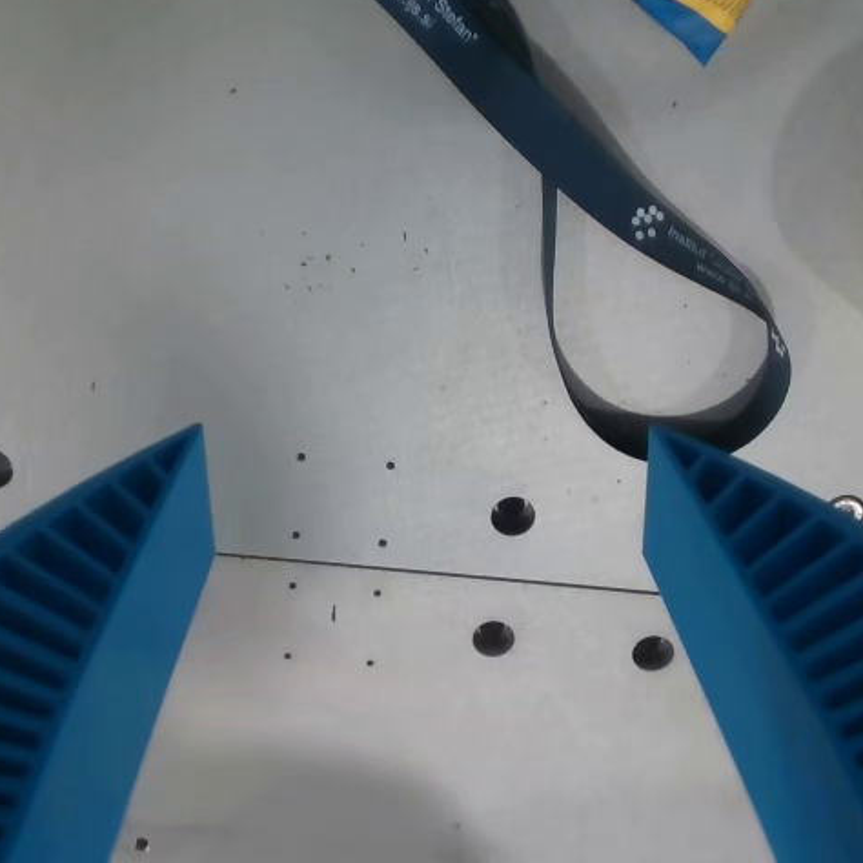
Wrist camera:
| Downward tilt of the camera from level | 65° |
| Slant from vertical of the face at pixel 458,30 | 74° |
